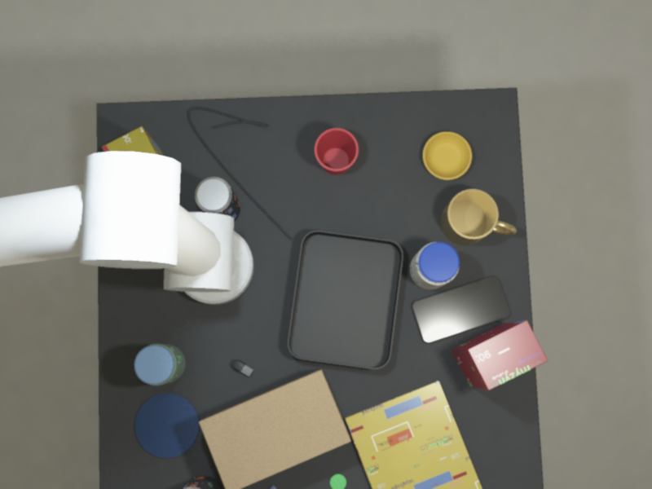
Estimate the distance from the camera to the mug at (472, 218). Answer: Around 4.5 feet
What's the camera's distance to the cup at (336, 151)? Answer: Around 4.6 feet
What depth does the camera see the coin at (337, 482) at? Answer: Around 4.4 feet
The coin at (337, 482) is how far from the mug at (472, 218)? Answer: Around 1.5 feet
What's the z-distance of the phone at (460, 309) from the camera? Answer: Around 4.5 feet
